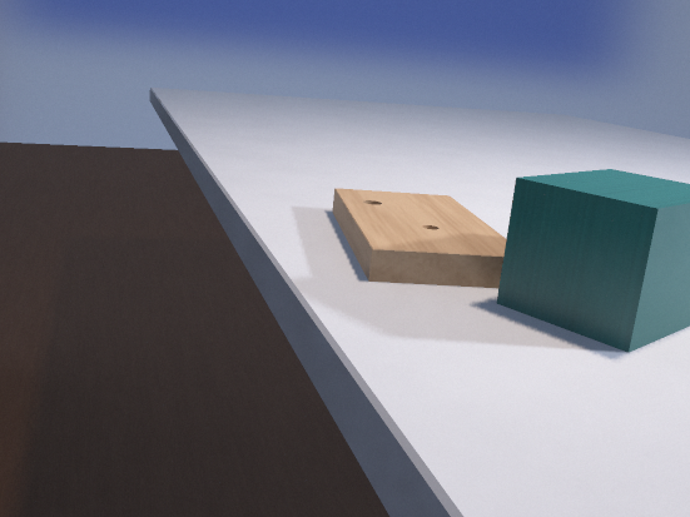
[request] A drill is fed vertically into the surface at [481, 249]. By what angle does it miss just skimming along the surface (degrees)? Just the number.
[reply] 89
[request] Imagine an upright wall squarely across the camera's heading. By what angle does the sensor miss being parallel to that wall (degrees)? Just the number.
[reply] 16
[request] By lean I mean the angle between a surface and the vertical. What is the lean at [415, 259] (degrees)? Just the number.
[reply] 0
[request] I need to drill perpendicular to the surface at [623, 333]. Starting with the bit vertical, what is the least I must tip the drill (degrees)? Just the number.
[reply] 90
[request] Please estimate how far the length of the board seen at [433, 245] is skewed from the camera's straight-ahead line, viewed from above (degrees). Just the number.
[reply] 9
